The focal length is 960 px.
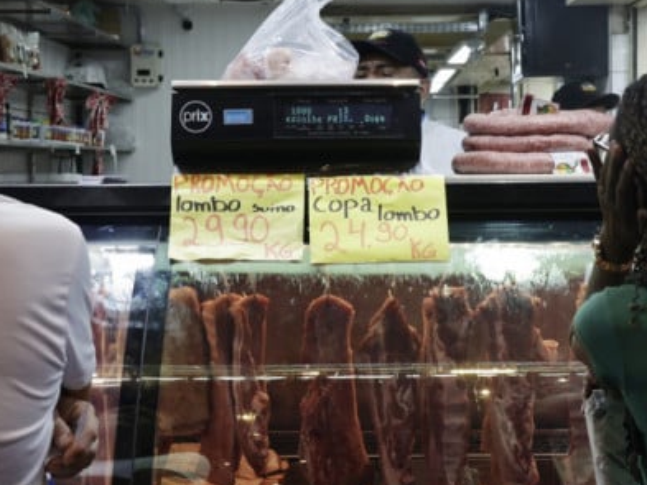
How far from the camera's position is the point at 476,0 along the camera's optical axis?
11373 mm

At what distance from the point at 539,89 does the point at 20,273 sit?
11599 mm

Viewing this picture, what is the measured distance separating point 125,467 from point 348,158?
2.37 ft

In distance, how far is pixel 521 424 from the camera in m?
2.32

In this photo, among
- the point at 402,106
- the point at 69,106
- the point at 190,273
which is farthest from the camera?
the point at 69,106

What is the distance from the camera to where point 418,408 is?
2.35m

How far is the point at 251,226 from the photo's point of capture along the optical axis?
187cm

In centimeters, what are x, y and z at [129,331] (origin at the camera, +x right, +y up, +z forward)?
(-38, -17, 188)

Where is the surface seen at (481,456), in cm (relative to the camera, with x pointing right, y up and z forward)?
(39, -53, 235)

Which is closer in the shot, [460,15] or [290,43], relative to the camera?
[290,43]

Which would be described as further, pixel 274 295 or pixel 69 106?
pixel 69 106

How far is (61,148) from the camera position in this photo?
9545 millimetres

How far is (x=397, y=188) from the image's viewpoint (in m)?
1.85

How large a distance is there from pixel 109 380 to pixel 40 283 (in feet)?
3.01

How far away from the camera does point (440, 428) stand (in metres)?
2.34

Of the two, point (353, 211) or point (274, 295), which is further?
point (274, 295)

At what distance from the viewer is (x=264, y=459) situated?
232 cm

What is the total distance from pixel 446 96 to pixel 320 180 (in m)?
14.4

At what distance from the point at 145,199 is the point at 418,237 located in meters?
0.54

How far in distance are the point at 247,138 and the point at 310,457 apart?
0.87 metres

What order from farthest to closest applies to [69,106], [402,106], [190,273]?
[69,106] → [190,273] → [402,106]

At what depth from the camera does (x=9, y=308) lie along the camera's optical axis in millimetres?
1204

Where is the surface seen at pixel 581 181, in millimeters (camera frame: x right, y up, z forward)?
(497, 117, 1821)
